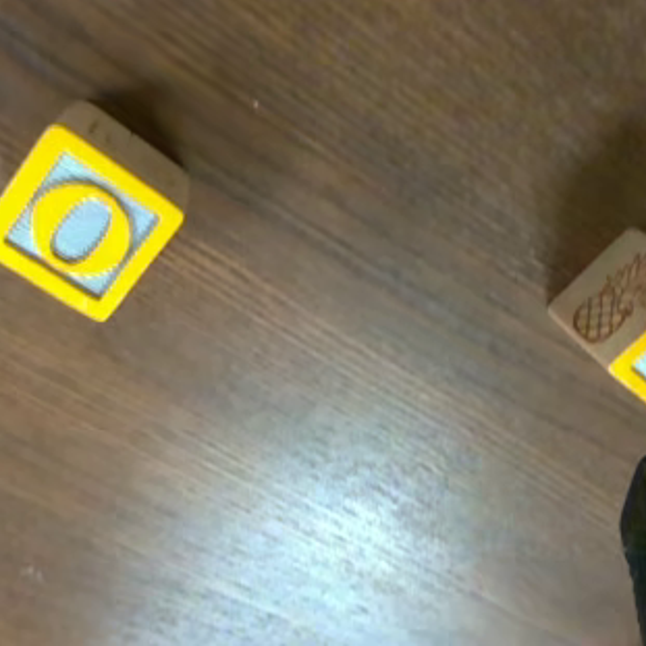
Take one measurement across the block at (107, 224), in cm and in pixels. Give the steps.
True span ≈ 3.0 cm
Edge pixels: (22, 168), (155, 256)
Apparent span = √((155 - 22)² + (256 - 168)²) = 159 px
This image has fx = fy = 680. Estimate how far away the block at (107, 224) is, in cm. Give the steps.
Distance = focal length × true span / apparent span = 680 × 3.0 / 159 = 12.8 cm
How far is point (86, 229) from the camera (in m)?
0.131
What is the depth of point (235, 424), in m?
0.187
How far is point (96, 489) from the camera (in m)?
0.194
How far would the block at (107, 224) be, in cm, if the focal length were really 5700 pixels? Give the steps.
Distance = focal length × true span / apparent span = 5700 × 3.0 / 159 = 107.5 cm
